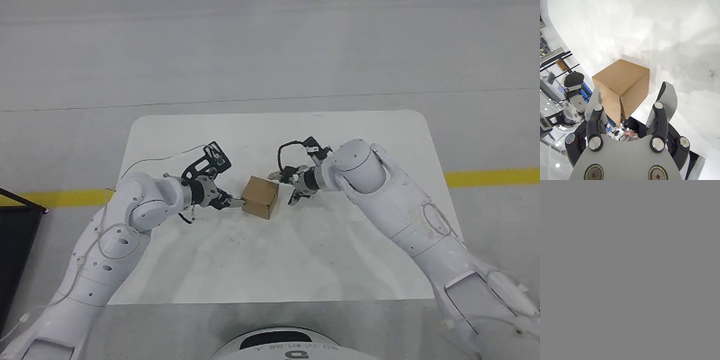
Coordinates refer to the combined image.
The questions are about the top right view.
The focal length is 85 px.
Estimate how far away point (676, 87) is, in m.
0.14
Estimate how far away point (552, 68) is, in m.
2.99
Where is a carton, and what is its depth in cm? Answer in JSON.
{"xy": [624, 80], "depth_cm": 14.1}
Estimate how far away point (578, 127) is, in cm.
8.0
